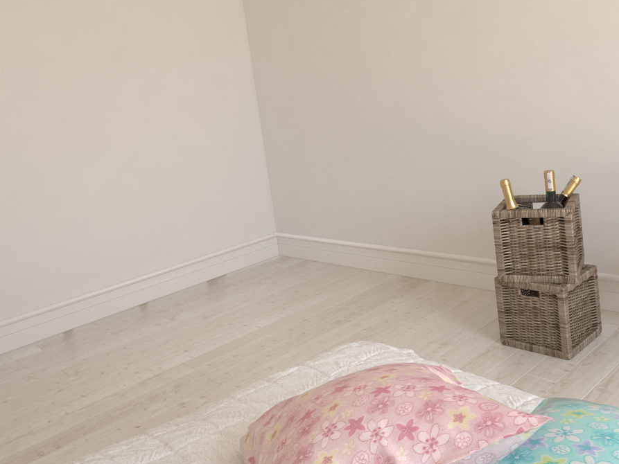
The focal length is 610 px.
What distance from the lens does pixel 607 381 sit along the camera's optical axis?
2019 millimetres

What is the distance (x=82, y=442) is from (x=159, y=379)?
437 millimetres

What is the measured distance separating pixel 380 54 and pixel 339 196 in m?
0.90

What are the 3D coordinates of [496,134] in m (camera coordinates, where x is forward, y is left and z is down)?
(2.73, -0.85, -0.44)

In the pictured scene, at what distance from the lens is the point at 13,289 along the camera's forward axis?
122 inches

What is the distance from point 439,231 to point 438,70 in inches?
32.1

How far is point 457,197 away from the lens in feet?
9.77

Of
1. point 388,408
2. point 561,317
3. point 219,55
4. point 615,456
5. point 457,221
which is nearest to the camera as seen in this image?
point 615,456

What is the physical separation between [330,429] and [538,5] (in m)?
2.23

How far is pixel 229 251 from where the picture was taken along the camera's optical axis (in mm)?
3907

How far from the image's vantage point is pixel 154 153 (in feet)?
11.6

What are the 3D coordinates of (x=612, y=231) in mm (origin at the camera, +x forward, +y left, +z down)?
(2455, -1226, -1)

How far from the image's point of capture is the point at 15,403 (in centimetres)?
253

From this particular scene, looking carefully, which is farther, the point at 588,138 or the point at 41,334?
the point at 41,334

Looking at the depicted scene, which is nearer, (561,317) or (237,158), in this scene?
(561,317)

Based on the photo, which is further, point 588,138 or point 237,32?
point 237,32

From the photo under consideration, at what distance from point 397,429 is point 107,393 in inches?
79.6

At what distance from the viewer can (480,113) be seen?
2756mm

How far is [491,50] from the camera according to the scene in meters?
2.63

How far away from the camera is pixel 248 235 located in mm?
4019

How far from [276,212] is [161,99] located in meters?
1.08

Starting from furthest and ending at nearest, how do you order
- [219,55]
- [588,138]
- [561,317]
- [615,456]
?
[219,55], [588,138], [561,317], [615,456]

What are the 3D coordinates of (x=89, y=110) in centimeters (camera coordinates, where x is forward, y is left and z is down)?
(326, 118, -65)
